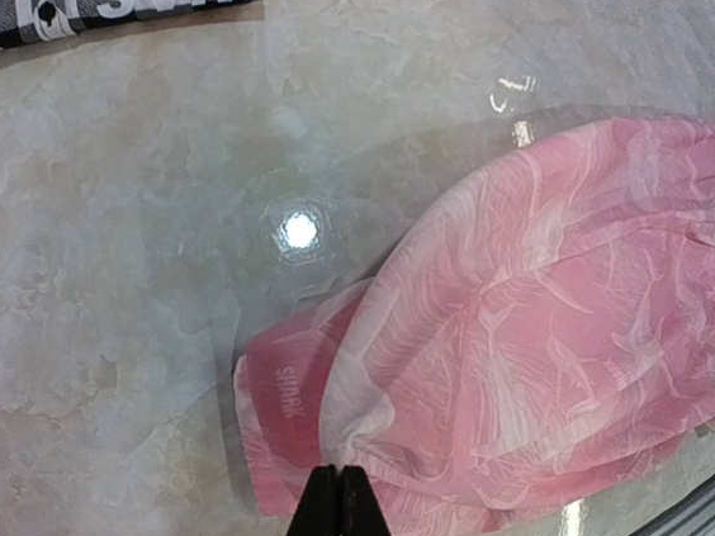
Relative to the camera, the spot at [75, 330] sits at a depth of 216 millimetres.
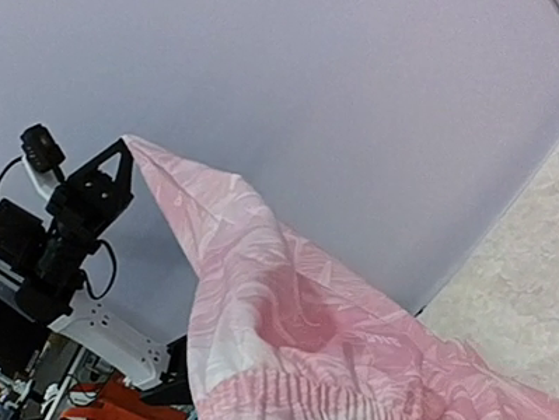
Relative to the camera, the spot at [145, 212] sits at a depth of 726 millimetres.
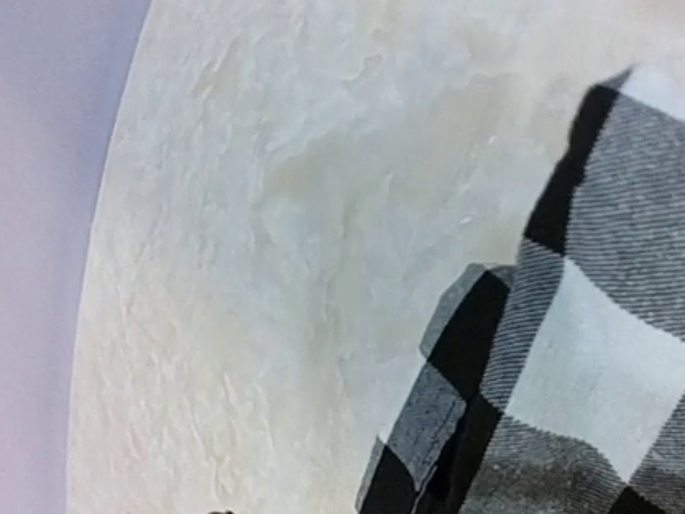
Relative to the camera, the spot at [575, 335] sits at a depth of 114 millimetres.
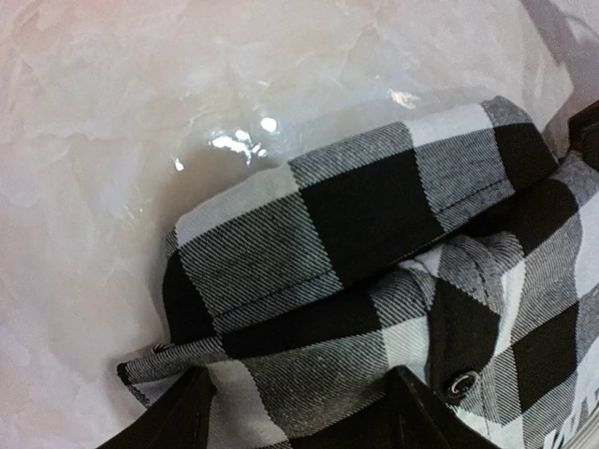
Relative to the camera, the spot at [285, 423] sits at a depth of 81 millimetres.
